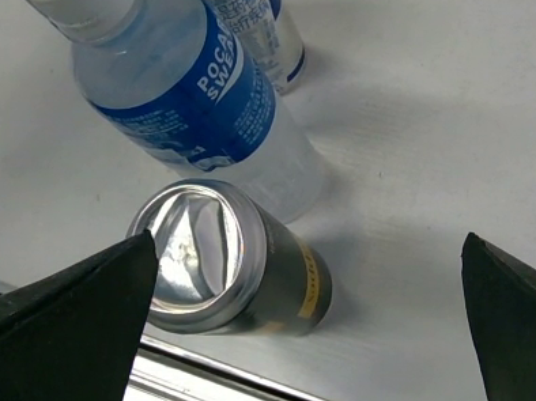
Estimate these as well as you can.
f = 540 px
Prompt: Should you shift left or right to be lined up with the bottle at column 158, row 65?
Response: left

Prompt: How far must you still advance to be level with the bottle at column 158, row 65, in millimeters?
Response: 72

